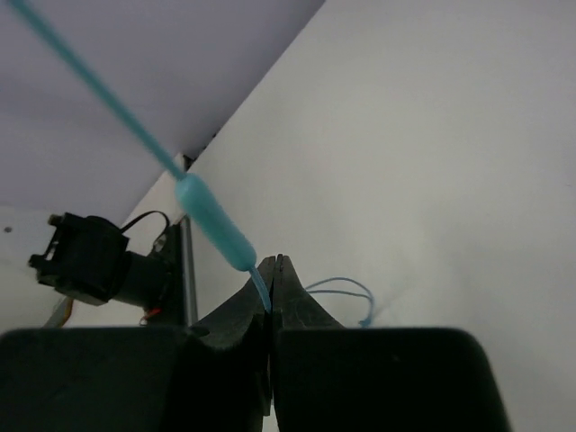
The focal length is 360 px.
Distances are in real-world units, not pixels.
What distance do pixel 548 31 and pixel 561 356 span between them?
19.6cm

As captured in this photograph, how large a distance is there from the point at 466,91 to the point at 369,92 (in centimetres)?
10.0

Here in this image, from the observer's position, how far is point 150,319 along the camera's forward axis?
44.0 centimetres

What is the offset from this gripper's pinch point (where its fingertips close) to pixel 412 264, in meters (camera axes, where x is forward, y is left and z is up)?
(0.075, -0.083, -0.009)

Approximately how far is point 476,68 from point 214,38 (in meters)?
0.423

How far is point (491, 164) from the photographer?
21.3cm

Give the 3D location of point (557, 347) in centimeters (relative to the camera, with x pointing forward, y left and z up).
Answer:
(15.4, -11.8, -5.7)

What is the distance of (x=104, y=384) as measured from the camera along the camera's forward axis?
30 millimetres

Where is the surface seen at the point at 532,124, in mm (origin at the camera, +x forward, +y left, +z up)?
(204, -141, 55)

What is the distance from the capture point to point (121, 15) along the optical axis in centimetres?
50.1

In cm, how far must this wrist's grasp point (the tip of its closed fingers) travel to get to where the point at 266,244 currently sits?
19.8

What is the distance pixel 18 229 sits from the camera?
0.346 metres

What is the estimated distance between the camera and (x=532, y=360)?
0.522ft

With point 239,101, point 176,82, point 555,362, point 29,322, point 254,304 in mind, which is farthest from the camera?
point 29,322

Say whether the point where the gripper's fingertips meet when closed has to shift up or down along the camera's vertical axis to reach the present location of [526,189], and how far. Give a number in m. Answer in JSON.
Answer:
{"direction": "up", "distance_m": 0.035}

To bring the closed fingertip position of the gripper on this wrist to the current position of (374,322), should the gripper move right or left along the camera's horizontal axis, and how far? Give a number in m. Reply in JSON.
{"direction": "right", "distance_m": 0.060}

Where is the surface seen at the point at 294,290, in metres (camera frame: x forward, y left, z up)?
(0.104, -0.001, -0.021)

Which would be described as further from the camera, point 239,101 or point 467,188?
point 239,101

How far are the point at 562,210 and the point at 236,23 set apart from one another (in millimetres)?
515

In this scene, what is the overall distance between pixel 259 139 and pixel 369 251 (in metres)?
0.255

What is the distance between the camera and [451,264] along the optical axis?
0.674 feet

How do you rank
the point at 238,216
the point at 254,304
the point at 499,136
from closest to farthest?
1. the point at 254,304
2. the point at 499,136
3. the point at 238,216

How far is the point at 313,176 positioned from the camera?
0.338 metres

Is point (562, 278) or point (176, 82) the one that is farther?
point (176, 82)

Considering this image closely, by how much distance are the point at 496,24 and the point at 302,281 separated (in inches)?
9.41

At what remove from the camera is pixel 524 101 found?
0.214 meters
